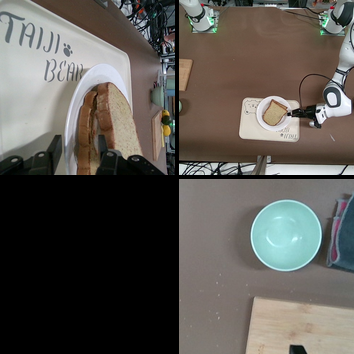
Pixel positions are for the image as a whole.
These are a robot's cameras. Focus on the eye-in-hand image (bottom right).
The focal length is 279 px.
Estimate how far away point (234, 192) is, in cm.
51.2
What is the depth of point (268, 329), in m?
0.52
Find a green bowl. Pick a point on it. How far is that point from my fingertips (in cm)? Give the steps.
Where the fingertips would meet: at (209, 351), depth ≈ 16.4 cm
Green bowl: at (286, 235), depth ≈ 50.5 cm
Ahead = object depth - fingertip depth = 50.5 - 16.4 = 34.1 cm
Right of the fingertips ≈ 11.6 cm
Down from the fingertips ≈ -8.7 cm
Distance = √(ahead² + right² + down²) = √(34.1² + 11.6² + (-8.7)²) = 37.1 cm
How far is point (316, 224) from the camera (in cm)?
46.8
